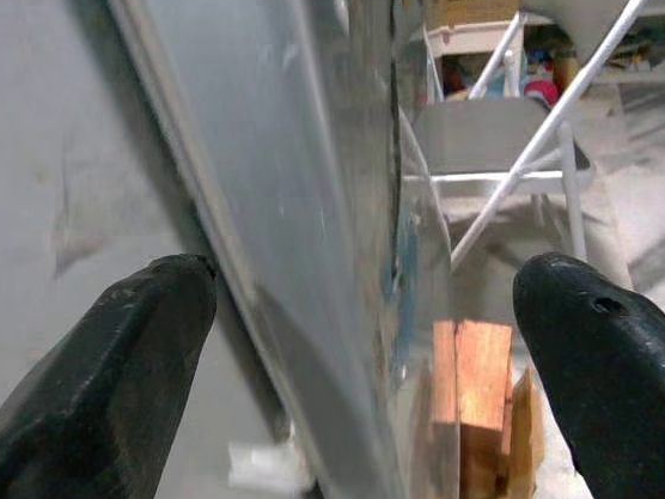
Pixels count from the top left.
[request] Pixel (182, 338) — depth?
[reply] Its depth is about 3.5 inches.
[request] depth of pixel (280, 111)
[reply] Maybe 3.6 inches.
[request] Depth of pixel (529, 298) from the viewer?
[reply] 3.8 inches or so.
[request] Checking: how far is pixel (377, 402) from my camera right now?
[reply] Around 5.5 inches.
